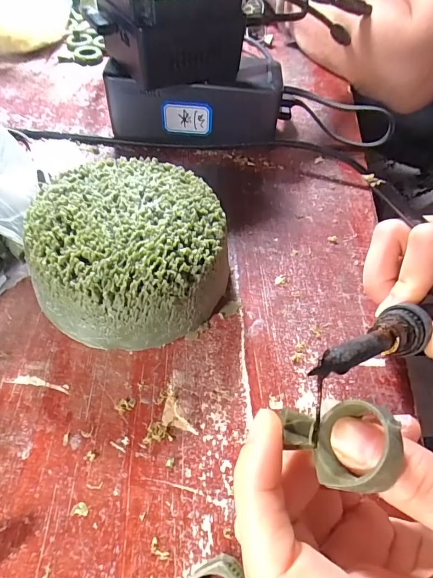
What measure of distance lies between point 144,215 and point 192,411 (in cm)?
9.9

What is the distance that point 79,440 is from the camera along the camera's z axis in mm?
163

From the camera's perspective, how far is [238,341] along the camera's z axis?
200 millimetres

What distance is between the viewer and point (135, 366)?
18.8 cm

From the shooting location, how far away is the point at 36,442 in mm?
162

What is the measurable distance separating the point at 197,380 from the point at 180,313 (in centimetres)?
3.5

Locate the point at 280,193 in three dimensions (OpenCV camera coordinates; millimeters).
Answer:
(48, -71, 280)

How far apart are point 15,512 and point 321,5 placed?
406 millimetres

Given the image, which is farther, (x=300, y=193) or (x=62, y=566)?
(x=300, y=193)

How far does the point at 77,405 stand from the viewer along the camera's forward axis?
0.173 metres

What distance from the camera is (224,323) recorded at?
0.678 feet

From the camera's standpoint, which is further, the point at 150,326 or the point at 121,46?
the point at 121,46

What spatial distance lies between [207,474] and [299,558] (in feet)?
0.232

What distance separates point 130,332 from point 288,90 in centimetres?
23.0

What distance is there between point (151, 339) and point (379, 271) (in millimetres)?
122

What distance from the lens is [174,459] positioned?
16.1 cm

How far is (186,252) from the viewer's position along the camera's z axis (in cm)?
17.8

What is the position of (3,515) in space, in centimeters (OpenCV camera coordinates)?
(-8.7, 9.2, 14.3)

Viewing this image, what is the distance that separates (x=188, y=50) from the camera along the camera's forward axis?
9.71 inches

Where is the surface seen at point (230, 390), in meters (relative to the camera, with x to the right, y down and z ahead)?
(0.007, 0.051, 0.183)

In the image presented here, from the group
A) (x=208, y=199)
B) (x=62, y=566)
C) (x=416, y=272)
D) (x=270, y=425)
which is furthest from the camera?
(x=208, y=199)

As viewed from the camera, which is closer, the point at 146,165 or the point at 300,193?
the point at 146,165

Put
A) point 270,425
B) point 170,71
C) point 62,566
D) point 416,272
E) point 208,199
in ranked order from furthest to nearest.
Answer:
point 170,71, point 208,199, point 416,272, point 62,566, point 270,425
